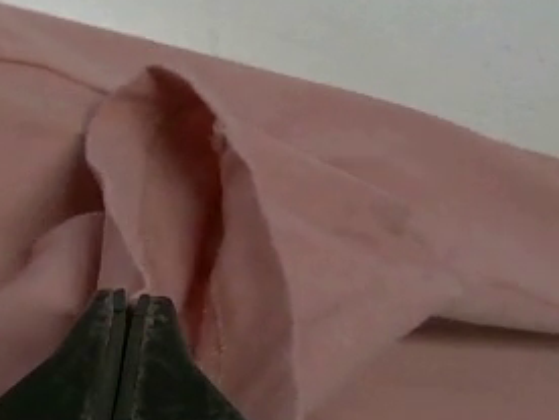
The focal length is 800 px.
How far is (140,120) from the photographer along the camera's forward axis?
26.4 centimetres

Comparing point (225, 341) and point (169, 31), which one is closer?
point (225, 341)

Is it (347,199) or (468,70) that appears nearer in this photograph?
(347,199)

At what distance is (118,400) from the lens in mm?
90

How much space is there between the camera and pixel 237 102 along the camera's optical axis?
293 mm

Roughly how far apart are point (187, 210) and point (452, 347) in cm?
12.4

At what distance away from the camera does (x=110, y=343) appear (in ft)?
0.36

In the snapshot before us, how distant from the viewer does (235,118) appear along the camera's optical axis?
281mm

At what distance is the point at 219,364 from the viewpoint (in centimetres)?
24.7

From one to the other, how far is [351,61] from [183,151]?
99mm

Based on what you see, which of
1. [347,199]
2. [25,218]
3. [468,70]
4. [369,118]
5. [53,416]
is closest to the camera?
[53,416]

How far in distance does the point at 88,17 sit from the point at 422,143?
0.457ft

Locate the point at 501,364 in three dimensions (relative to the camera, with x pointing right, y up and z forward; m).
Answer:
(0.087, -0.061, 0.329)

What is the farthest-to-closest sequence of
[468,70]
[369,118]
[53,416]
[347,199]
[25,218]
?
1. [468,70]
2. [369,118]
3. [347,199]
4. [25,218]
5. [53,416]

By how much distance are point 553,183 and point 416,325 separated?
9.7 centimetres

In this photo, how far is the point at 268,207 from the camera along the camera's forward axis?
0.864 ft

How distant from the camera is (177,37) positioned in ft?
0.97

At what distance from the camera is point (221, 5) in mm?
305

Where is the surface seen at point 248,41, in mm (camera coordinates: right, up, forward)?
(-13, 65, 310)

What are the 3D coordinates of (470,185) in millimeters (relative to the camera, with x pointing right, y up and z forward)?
(74, 10, 329)

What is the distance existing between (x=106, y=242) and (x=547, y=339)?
196 millimetres

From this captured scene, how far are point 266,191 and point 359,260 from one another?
4.1cm

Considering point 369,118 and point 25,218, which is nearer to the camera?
point 25,218
